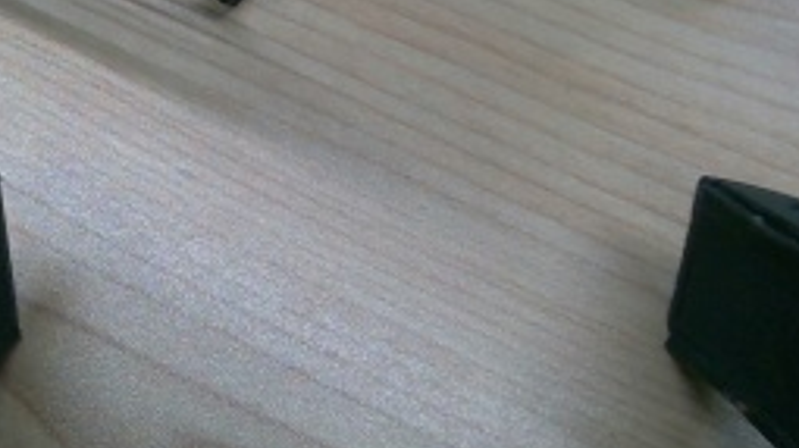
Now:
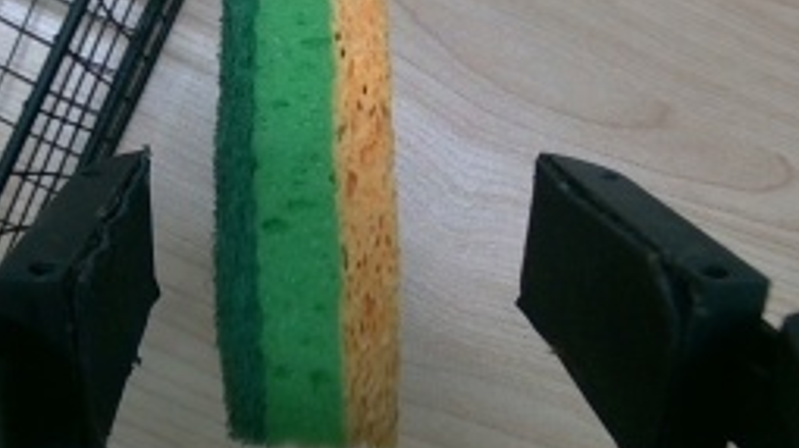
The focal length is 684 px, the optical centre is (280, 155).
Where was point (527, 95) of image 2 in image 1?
out of view
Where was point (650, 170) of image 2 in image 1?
out of view
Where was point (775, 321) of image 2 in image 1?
out of view
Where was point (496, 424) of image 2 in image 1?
out of view
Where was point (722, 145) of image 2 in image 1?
out of view
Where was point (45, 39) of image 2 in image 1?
out of view
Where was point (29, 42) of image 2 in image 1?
out of view
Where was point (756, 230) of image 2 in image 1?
out of view
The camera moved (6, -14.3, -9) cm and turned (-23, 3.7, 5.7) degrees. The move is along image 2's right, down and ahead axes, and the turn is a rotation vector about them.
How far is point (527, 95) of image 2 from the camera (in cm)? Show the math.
Same point in image 1: out of view, so can't triangulate
Depth ~ 20.0 cm
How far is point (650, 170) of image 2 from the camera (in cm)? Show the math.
Same point in image 1: out of view, so can't triangulate
Depth ~ 20.0 cm
